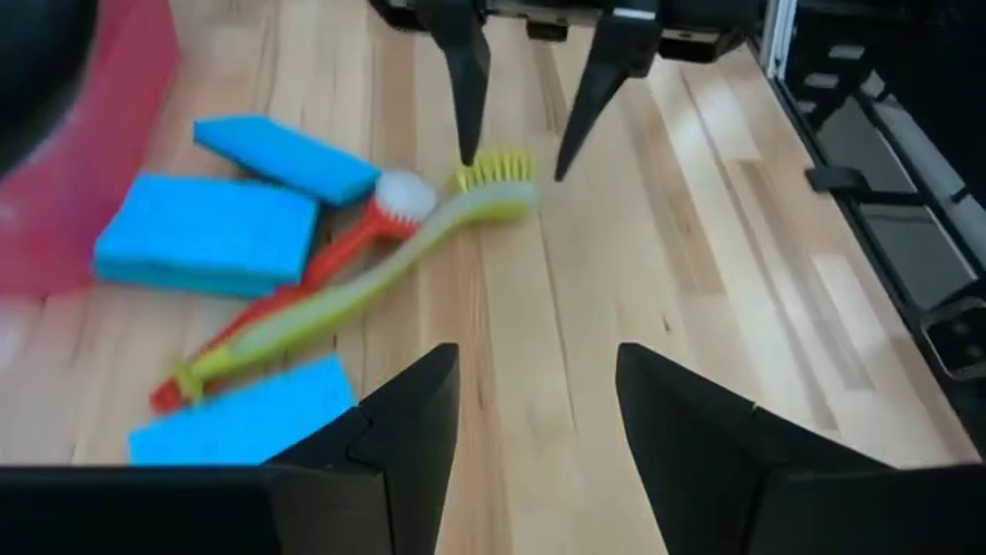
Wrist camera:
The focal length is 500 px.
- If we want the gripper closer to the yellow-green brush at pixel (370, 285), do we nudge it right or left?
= left
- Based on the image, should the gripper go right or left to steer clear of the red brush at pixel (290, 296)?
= right
